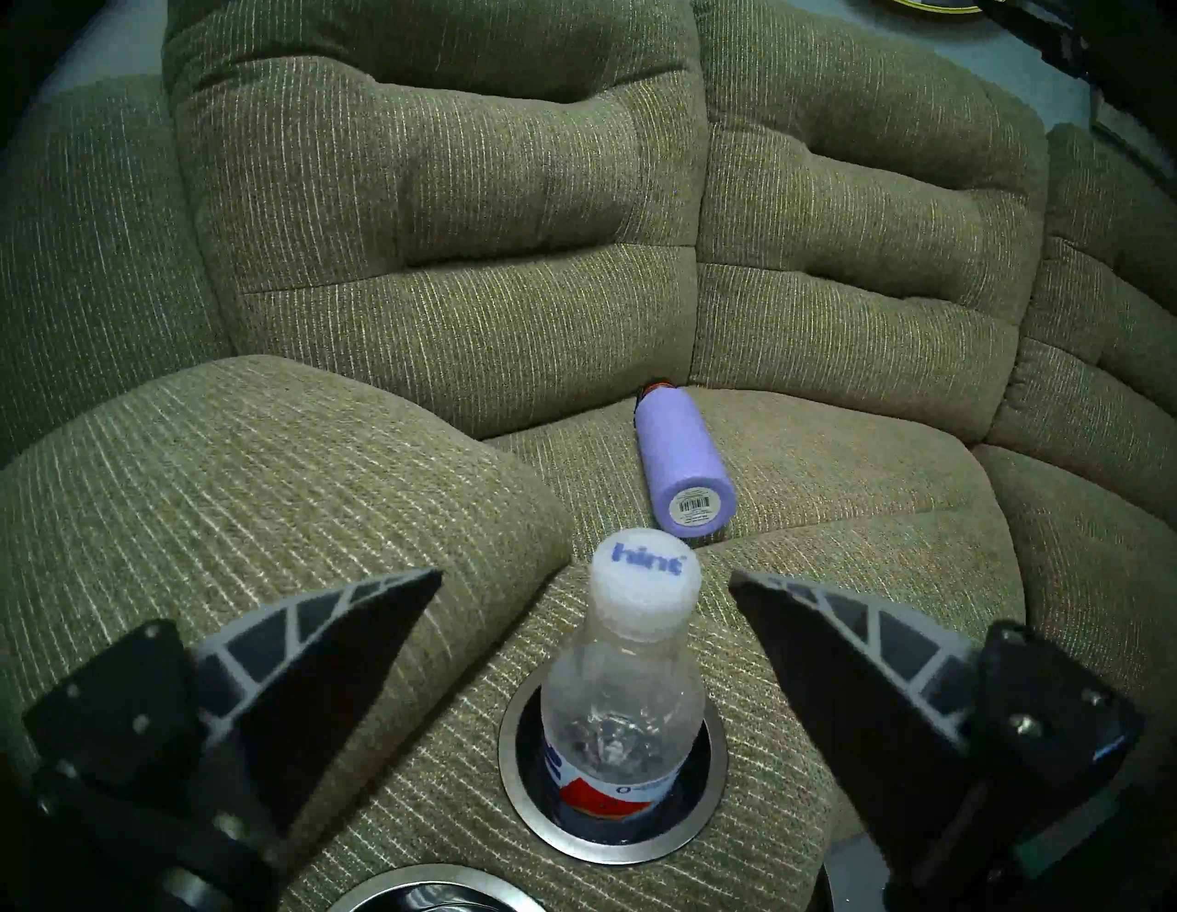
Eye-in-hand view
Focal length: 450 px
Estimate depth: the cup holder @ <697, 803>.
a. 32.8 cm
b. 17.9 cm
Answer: b. 17.9 cm
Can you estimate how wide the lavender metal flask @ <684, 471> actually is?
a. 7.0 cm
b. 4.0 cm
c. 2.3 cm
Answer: a. 7.0 cm
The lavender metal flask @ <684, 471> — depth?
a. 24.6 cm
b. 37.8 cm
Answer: b. 37.8 cm
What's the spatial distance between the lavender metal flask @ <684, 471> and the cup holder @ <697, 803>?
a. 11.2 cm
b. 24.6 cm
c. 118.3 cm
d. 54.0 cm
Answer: b. 24.6 cm
